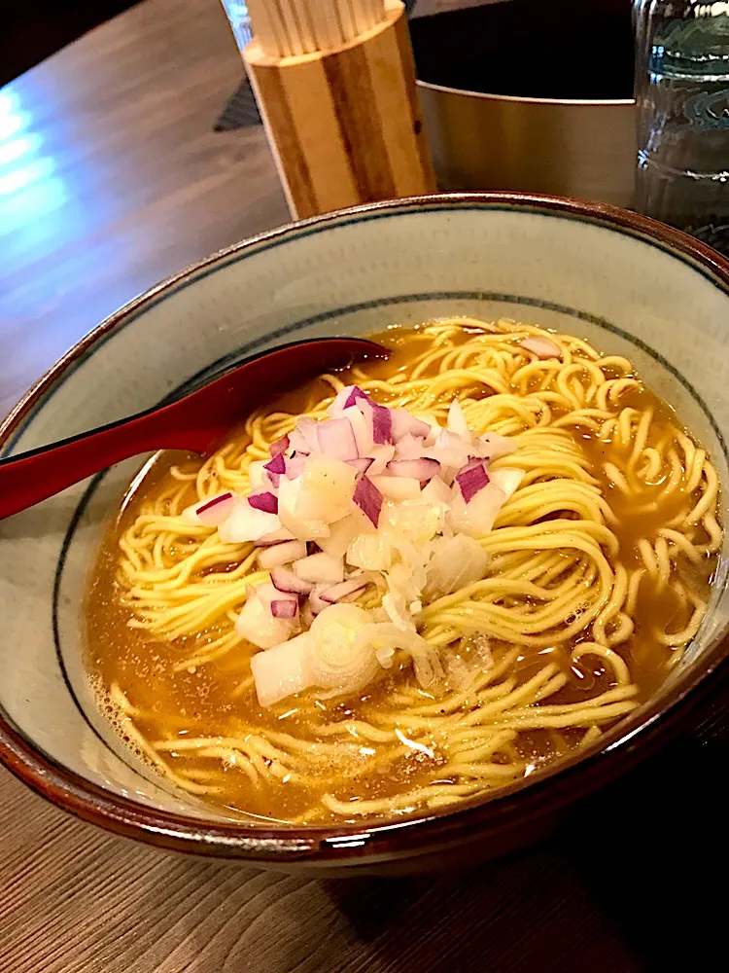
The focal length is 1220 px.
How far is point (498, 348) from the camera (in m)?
0.346
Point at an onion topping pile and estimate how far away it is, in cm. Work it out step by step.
Position in the image: (360, 540)
Endpoints: (255, 680), (459, 406)
Span in the image = √((459 − 255)² + (680 − 406)²) = 342 px
Physical span ≈ 8.0 cm
Depth = focal length × physical span ÷ span in the image = 1220 × 8.0 ÷ 342 = 28.5 cm
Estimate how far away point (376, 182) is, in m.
0.351
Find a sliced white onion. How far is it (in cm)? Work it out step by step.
Position in the image: (281, 670)
Endpoints: (259, 702), (308, 632)
Span in the image = √((308 − 259)² + (702 − 632)²) = 85 px
Physical span ≈ 1.9 cm
Depth = focal length × physical span ÷ span in the image = 1220 × 1.9 ÷ 85 = 27.3 cm
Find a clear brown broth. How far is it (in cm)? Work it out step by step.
Position in the image: (217, 681)
Endpoints: (100, 691), (712, 569)
Span in the image = √((712 − 100)² + (691 − 569)²) = 624 px
Physical span ≈ 14.5 cm
Depth = focal length × physical span ÷ span in the image = 1220 × 14.5 ÷ 624 = 28.3 cm
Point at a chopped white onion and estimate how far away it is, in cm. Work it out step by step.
Position in the image: (454, 565)
Endpoints: (425, 594), (477, 542)
Span in the image = √((477 − 425)² + (594 − 542)²) = 74 px
Physical span ≈ 1.7 cm
Depth = focal length × physical span ÷ span in the image = 1220 × 1.7 ÷ 74 = 28.0 cm
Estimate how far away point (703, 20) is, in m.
0.345
